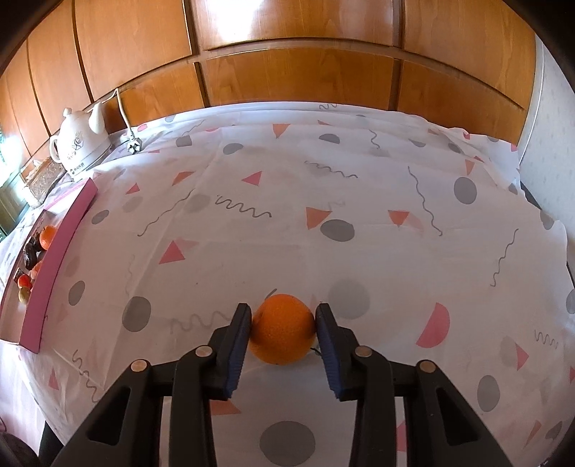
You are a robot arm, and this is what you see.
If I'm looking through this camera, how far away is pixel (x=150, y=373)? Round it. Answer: About 6 centimetres
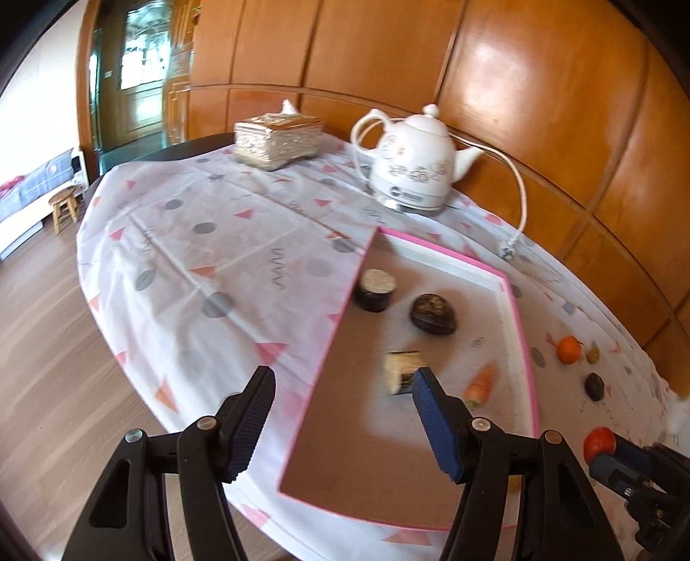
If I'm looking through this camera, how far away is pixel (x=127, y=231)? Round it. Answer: About 27 centimetres
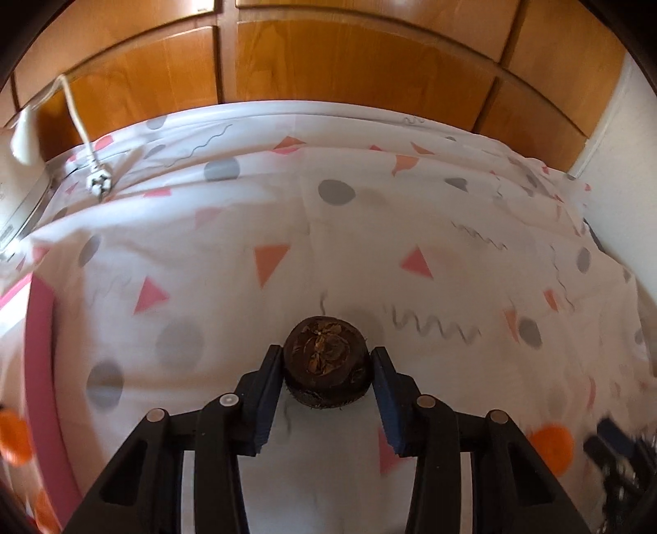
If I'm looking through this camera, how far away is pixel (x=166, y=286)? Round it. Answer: About 14 centimetres
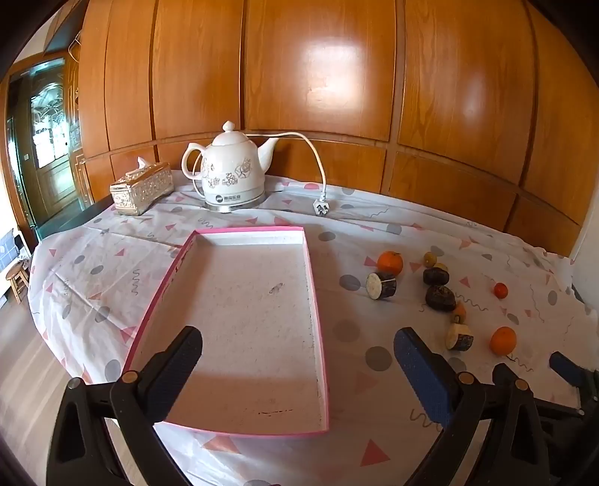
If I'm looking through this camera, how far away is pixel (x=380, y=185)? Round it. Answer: About 52 centimetres
